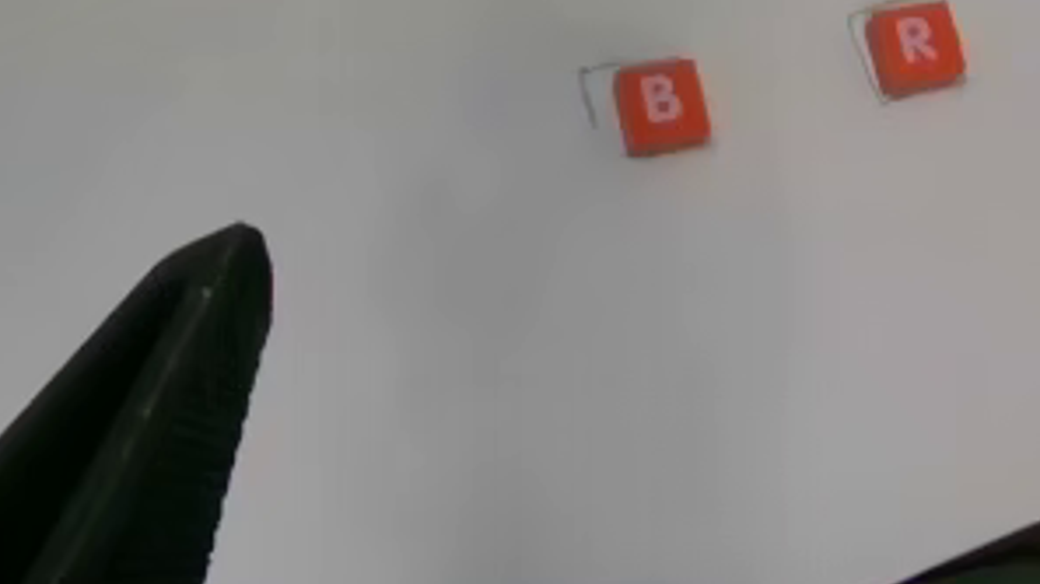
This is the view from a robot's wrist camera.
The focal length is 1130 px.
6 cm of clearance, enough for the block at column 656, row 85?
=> Yes.
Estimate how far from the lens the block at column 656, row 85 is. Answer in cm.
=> 41.4
